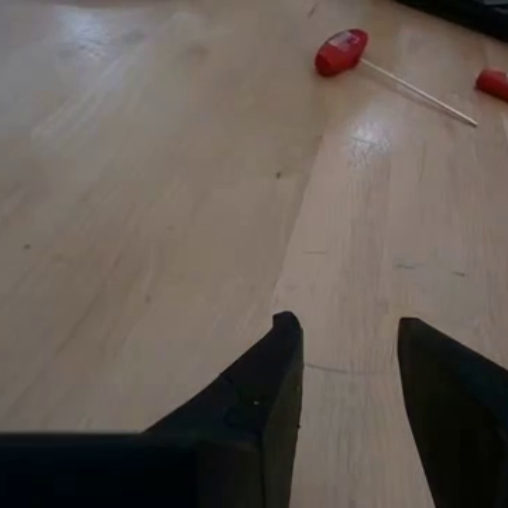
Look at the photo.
Along the image's horizontal, which way should someone push the red T-handled driver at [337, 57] to move it toward the red handle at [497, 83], right or left?
right
Which appears later when sweeping across the photo from right to left, the red T-handled driver or the red handle?
the red T-handled driver
